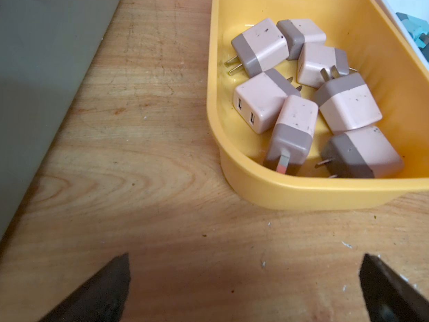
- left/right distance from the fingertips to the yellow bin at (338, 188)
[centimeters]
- right by 4.6 centimeters
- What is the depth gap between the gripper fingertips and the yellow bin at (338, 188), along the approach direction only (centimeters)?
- 2.7 centimeters
